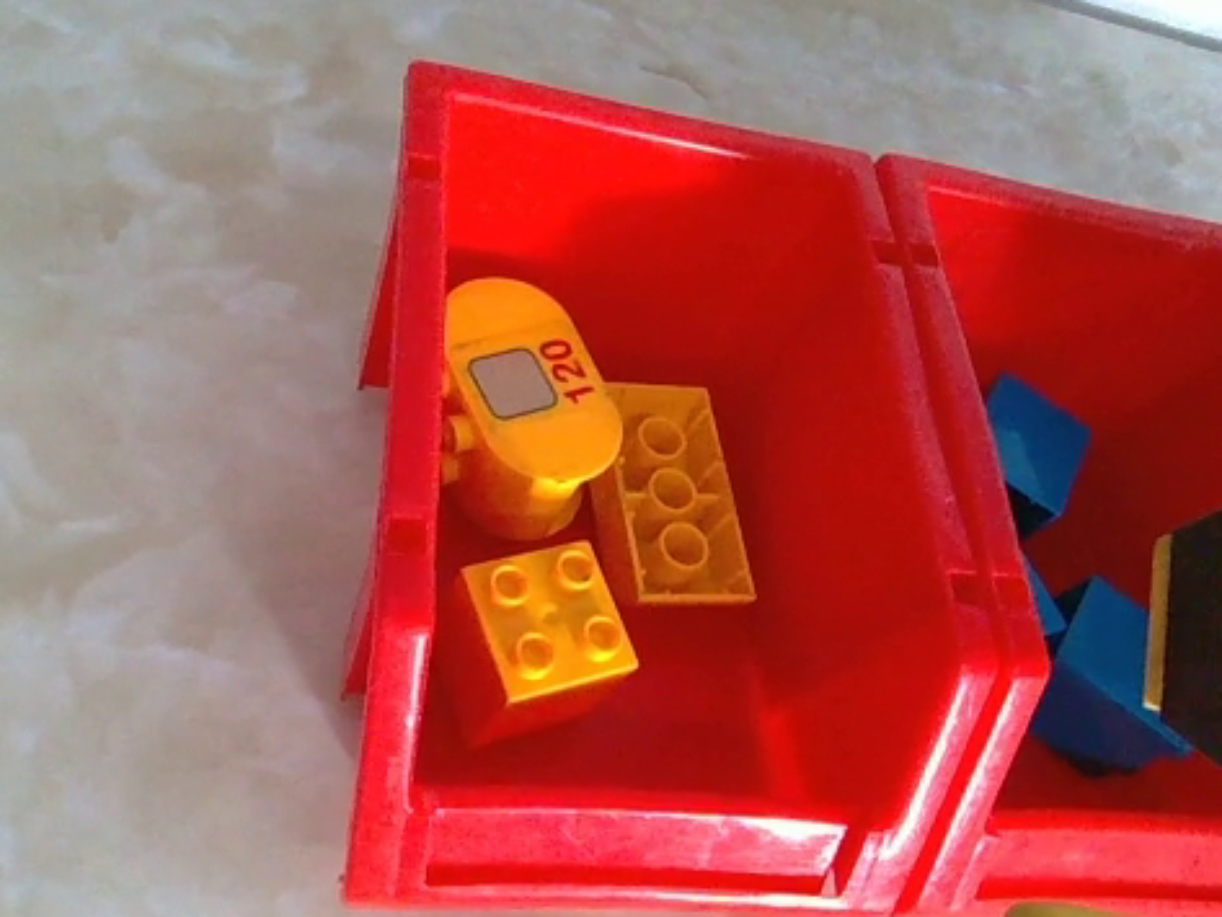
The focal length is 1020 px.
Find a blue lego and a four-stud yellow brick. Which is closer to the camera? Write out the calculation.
Blue lego: at (1096, 719), depth: about 26.1 cm
Four-stud yellow brick: at (533, 647), depth: about 21.5 cm
Depths: 21.5 < 26.1
Closer to the camera: four-stud yellow brick
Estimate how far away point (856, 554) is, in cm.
23.4
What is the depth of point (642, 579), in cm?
25.9
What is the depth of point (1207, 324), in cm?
28.4
